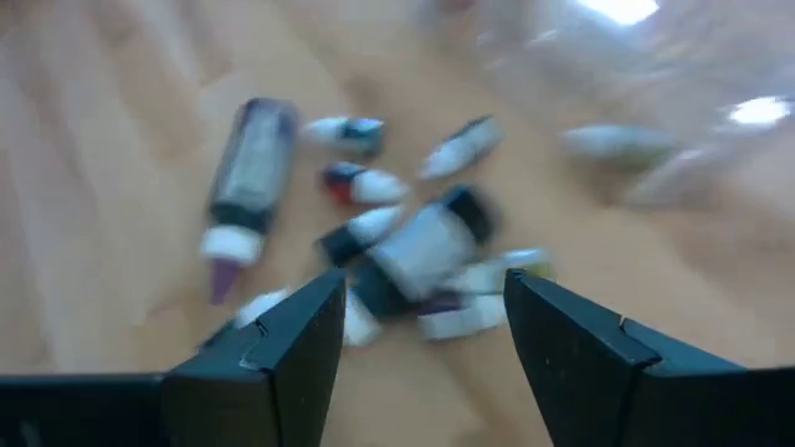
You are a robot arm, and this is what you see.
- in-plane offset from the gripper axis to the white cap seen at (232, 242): left by 4 inches, then down by 1 inch
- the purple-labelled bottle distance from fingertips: 6 inches
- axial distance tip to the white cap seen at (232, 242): 4 inches
